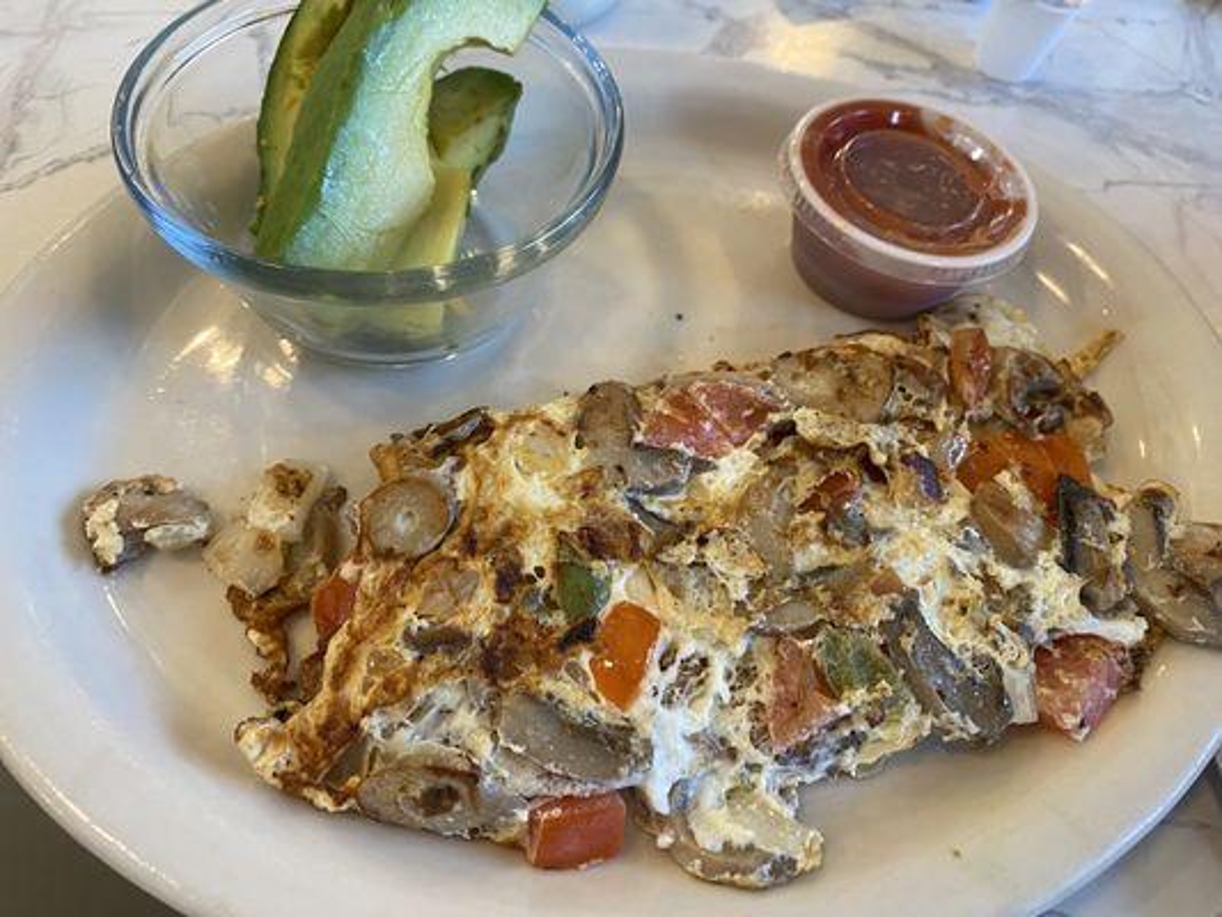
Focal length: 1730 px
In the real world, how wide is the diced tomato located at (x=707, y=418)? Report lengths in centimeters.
1.8 cm

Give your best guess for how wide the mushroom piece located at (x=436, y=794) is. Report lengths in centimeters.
1.8 cm

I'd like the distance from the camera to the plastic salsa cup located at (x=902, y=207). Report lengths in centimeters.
44.2 cm

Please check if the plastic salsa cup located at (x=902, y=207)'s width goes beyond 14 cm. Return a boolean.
false

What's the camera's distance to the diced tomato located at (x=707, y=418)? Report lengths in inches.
15.5 in

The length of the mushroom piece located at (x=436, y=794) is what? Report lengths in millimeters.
33 mm

